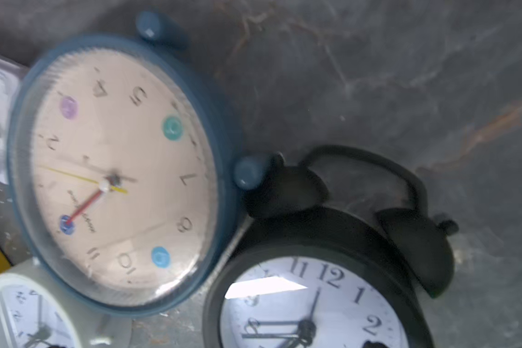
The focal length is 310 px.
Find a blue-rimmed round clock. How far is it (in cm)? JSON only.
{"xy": [125, 136], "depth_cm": 14.2}
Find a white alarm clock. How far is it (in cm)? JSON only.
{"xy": [33, 316], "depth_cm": 18.5}
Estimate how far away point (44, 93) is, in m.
0.152
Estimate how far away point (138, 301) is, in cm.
15.1
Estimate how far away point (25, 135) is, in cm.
16.0
